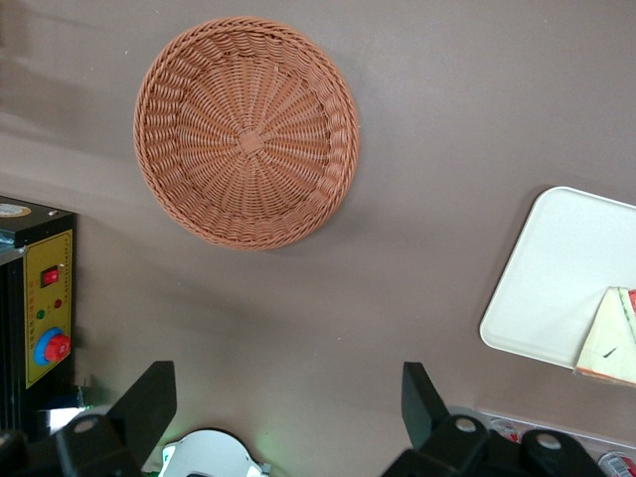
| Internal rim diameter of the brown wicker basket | 274 mm |
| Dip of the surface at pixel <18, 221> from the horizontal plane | 89 degrees |
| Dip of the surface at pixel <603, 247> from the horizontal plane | 0 degrees |
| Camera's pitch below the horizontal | 74 degrees |
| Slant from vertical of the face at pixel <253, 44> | 33 degrees |
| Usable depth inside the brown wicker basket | 43 mm |
